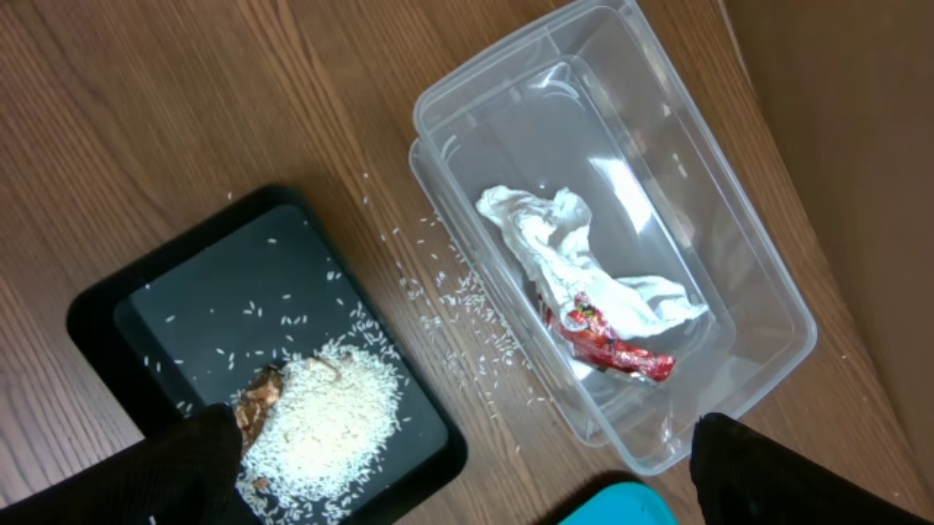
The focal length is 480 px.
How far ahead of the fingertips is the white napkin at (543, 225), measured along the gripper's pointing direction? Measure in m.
0.269
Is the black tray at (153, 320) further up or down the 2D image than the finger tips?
up
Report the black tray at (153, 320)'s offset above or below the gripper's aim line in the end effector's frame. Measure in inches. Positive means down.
5.1
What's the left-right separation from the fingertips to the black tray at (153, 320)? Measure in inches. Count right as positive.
-9.7
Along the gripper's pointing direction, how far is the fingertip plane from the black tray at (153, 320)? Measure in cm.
24.0
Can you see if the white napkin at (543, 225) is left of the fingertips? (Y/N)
N
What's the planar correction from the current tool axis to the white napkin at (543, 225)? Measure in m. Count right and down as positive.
(0.057, 0.061)
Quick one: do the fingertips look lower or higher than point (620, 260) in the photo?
lower
